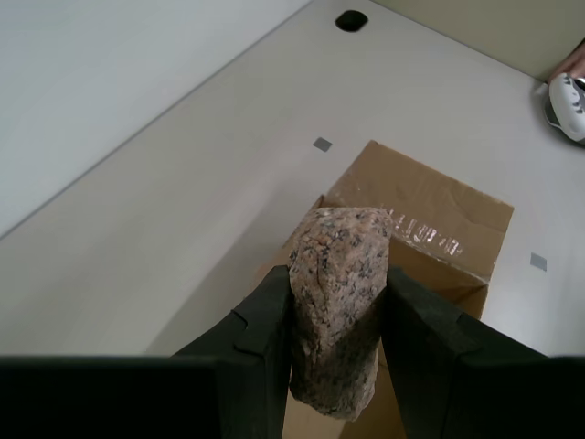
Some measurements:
What is the distance between the camera and the spot at x=484, y=342? Roughly is fine.
=> Approx. 6 cm
Measure how far the spot at x=437, y=352 and the spot at x=446, y=316 are from each other. Roughly is fine.
=> Approx. 1 cm
Checking: how far is the spot at x=446, y=316 from my camera right now? Roughly is fine.
=> Approx. 7 cm
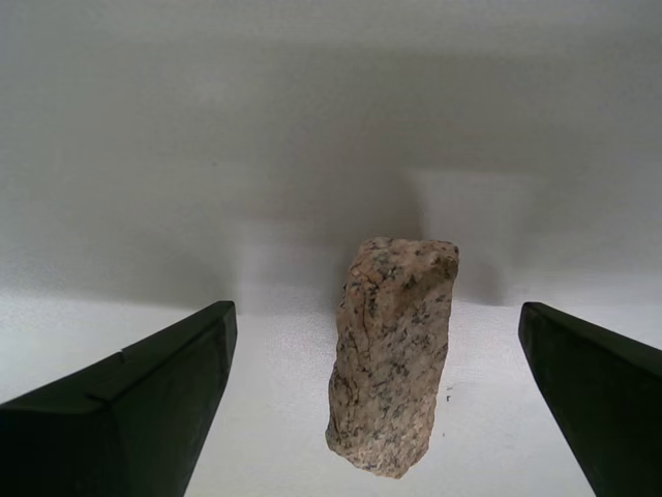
What is the distance between the camera and the spot at x=532, y=379? Roughly is fine.
=> Approx. 13 cm
Measure how far the spot at x=553, y=422 and the spot at x=152, y=425 are from each other. Roughly is fine.
=> Approx. 12 cm
Checking: how far is the spot at x=163, y=414 from my camera right now? Roughly is fine.
=> Approx. 7 cm
